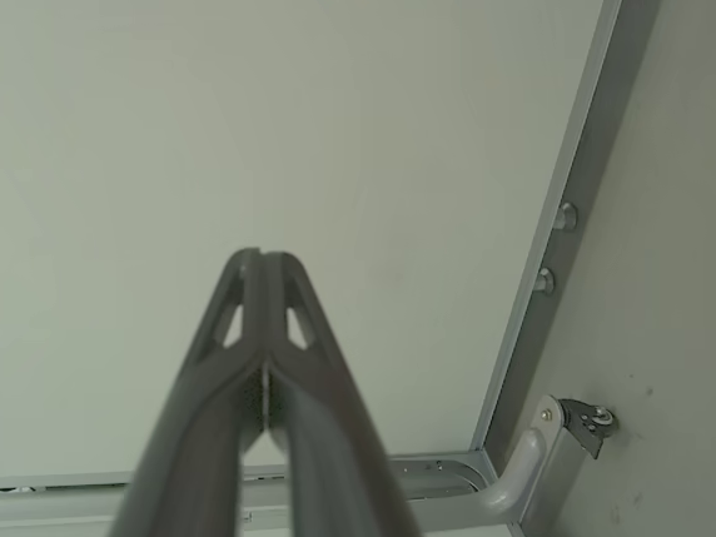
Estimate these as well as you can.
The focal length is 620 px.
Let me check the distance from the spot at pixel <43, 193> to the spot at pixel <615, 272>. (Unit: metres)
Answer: About 0.658m apart.
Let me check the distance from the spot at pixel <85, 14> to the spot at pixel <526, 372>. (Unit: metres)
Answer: About 0.784m apart.
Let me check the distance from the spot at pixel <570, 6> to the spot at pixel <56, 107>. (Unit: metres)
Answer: About 0.525m apart.
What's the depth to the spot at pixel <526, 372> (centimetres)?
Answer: Approximately 98.8cm.
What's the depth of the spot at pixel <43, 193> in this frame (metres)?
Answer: Roughly 0.605m from the viewpoint.
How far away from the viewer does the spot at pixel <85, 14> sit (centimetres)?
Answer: Approximately 52.5cm.
